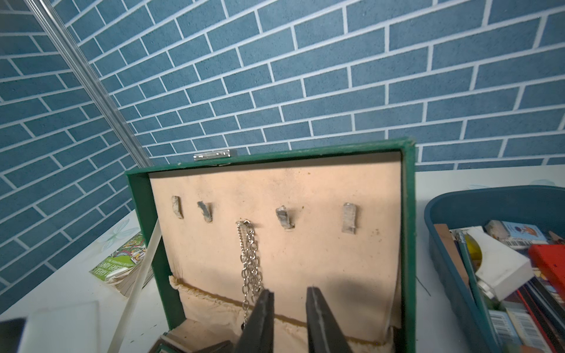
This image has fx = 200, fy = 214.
The spot at pixel (x=399, y=15) appears at a camera distance of 0.310m.
The distance from the camera to the spot at pixel (x=56, y=60) minus the distance to the spot at pixel (x=237, y=20) comes out to 0.141m.
Between the spot at pixel (x=319, y=98) and the spot at pixel (x=121, y=48), the object deeper in the scene is the spot at pixel (x=121, y=48).
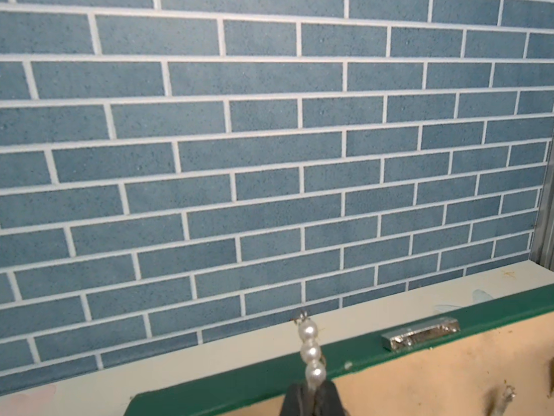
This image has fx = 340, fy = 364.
The spot at pixel (x=293, y=128) appears at a camera distance of 0.432m.
The distance from the camera to the spot at pixel (x=455, y=289) minus the distance to the spot at pixel (x=110, y=83) comes out to 0.169m.
Between the spot at pixel (x=539, y=136) and the spot at pixel (x=311, y=106), the object deeper in the scene is the spot at pixel (x=539, y=136).
